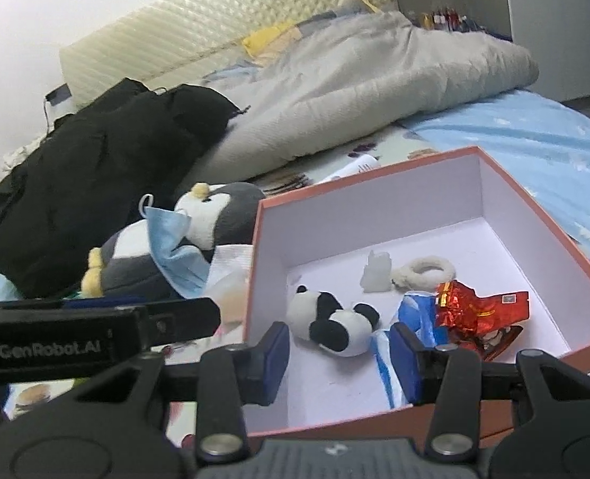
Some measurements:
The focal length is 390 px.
So which is further, pixel 198,123 or the panda plush @ 332,321?
Pixel 198,123.
Locate the red foil wrapper with one point.
480,313
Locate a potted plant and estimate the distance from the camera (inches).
This image doesn't seem to have a potted plant in it.
At which pixel can you see the black jacket, and how far away, in inches?
94,175, 28.3 inches
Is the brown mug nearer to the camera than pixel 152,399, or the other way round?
I don't see the brown mug anywhere in the frame.
Depth of pixel 577,63 from the viewer?
Approx. 62.3 inches.
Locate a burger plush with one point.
There isn't a burger plush in this view.
Guess how far pixel 347,240 is from the lens.
Approx. 21.7 inches.
